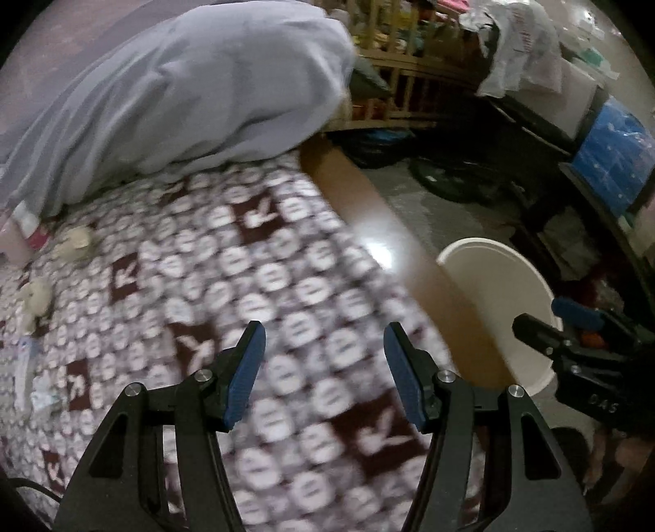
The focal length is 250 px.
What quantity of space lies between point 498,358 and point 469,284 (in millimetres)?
296

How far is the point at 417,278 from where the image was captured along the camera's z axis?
21.6cm

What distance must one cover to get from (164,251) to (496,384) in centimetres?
33.7

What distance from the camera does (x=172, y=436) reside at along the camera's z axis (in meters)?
0.133

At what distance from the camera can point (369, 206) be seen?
0.876ft

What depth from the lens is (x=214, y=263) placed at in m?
0.214

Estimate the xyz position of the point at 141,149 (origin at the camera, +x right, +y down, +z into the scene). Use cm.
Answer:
(-23.2, -15.0, 23.1)

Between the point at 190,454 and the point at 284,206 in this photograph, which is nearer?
the point at 190,454

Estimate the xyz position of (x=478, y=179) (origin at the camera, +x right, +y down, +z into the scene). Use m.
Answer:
(0.776, -0.442, 1.040)

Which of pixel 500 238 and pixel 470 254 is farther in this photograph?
pixel 500 238

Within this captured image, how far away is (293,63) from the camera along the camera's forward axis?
0.674 feet

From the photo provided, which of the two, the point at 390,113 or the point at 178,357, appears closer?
the point at 178,357

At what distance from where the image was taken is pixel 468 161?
1058 millimetres

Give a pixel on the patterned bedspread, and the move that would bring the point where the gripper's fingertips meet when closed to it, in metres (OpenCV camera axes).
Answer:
(266, 287), offset (-0.047, -0.018, 0.076)

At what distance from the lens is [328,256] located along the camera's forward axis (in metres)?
0.219

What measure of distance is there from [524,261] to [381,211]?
306 millimetres

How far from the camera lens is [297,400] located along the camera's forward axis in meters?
0.154

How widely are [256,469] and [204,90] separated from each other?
32.2 cm
